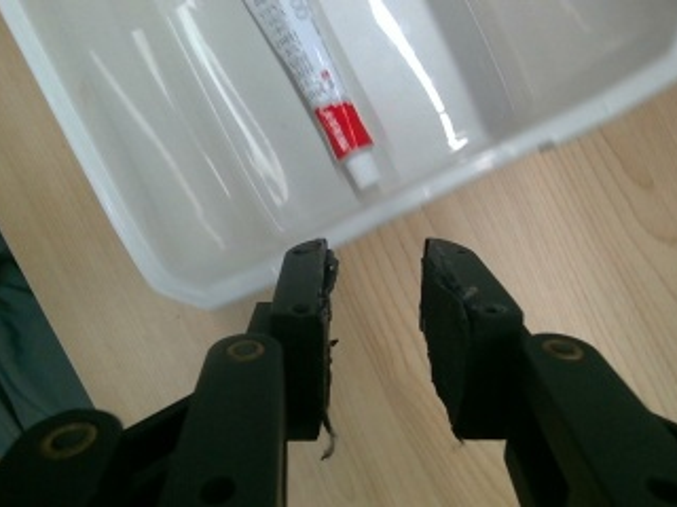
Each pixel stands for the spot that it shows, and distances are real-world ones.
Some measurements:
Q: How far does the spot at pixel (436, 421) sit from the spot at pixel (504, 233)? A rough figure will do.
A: 0.11 m
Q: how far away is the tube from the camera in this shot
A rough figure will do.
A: 0.25 m
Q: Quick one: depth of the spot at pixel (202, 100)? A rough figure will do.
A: 0.26 m
